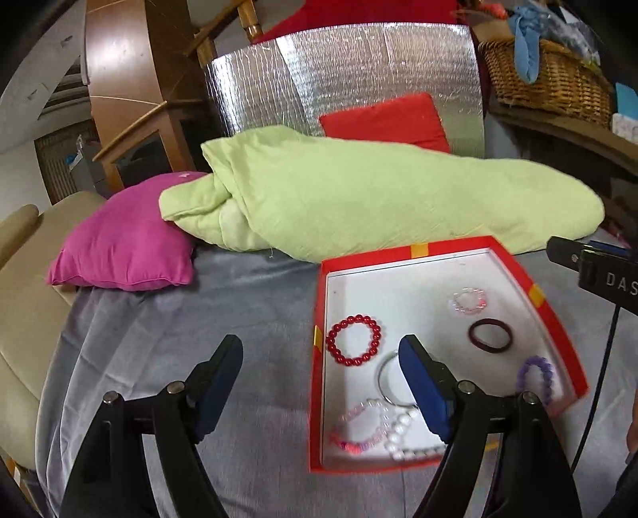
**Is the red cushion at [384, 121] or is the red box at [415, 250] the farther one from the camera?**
red cushion

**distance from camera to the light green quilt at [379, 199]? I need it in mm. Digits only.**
305

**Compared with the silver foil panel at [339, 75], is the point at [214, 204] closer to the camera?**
Yep.

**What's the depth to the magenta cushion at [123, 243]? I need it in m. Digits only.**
0.362

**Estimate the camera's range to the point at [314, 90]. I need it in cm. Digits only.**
68.5

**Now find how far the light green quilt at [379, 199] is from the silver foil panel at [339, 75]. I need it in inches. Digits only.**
26.7

